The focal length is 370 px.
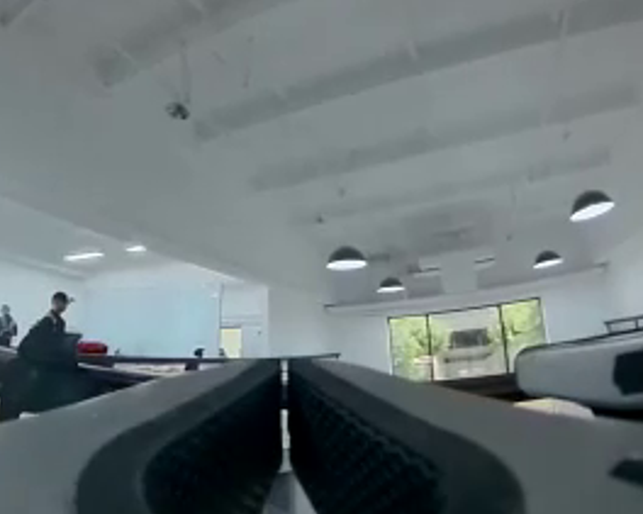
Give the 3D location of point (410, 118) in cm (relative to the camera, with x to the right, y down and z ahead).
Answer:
(111.7, -165.2, 422.0)

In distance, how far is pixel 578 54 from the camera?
3.164 metres

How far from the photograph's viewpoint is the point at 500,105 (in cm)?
404.5

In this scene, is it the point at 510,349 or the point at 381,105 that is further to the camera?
the point at 510,349

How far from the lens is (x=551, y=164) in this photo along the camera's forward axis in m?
5.270

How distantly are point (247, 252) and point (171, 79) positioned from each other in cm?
275.4

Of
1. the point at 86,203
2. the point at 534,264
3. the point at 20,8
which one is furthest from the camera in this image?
the point at 534,264

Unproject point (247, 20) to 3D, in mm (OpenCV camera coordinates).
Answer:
(-561, -1841, 2439)

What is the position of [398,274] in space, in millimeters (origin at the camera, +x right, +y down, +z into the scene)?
(1357, 320, 6602)

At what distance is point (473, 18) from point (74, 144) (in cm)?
380.2

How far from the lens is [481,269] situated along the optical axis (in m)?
6.650

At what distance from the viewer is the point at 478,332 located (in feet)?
21.038

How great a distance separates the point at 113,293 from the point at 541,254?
7.463 m

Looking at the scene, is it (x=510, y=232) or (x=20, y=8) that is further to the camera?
(x=510, y=232)

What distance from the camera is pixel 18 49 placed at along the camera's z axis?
207.8 centimetres

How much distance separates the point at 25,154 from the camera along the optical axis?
7.531 ft

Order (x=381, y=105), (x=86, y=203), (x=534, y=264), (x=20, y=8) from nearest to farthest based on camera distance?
(x=20, y=8)
(x=86, y=203)
(x=381, y=105)
(x=534, y=264)

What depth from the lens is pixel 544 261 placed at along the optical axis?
619.6 cm

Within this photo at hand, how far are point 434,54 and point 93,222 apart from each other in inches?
144.47

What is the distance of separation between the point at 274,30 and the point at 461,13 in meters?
1.689

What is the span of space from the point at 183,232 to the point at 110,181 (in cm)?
114.0

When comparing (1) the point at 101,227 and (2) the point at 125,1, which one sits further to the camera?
(1) the point at 101,227

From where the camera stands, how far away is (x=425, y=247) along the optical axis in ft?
21.796
